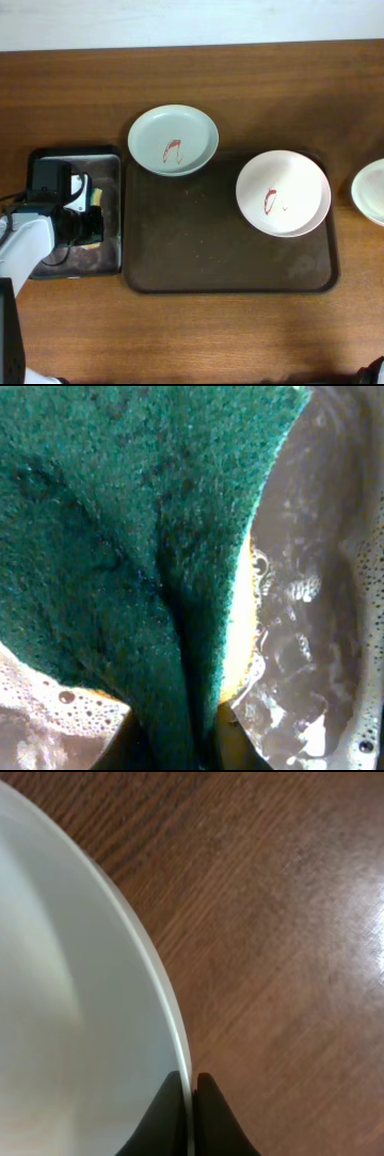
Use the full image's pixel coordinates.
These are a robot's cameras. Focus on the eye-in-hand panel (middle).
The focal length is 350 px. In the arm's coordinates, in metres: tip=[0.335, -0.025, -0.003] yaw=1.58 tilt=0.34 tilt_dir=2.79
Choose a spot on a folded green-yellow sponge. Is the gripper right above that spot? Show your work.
Folded green-yellow sponge: pixel (88, 546)
Going straight down, the gripper lands at: (180, 701)
Gap right in the picture ≈ -0.025 m
Gap up in the picture ≈ 0.042 m
Picture right, in the arm's axes = (cos(yaw), sin(yaw)) = (cos(1.58), sin(1.58)) = (-0.009, 1.000)
Picture up, in the arm's axes = (-sin(yaw), cos(yaw)) = (-1.000, -0.009)
Move = gap right × picture right + gap up × picture up = -0.025 × (-0.009, 1.000) + 0.042 × (-1.000, -0.009) = (-0.042, -0.025) m
Goal = tip + move = (0.335, -0.025) + (-0.042, -0.025) = (0.293, -0.050) m
Distance to move = √((-0.042)² + (-0.025)²) = 0.049 m
Lined up (within 0.02 m)? 0.049 ≥ 0.02, so no
